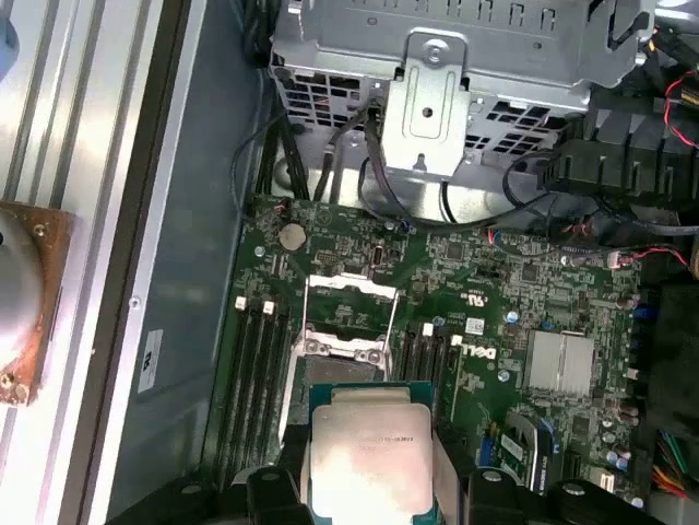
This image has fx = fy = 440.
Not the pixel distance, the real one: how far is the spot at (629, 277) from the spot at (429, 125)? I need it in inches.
8.0 inches

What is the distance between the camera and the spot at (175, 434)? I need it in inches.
10.6 inches

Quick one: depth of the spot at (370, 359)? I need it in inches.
12.6 inches

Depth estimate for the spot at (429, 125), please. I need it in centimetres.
25.5 centimetres

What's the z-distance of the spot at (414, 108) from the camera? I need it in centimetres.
25.5 centimetres

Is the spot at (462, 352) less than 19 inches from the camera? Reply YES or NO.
YES

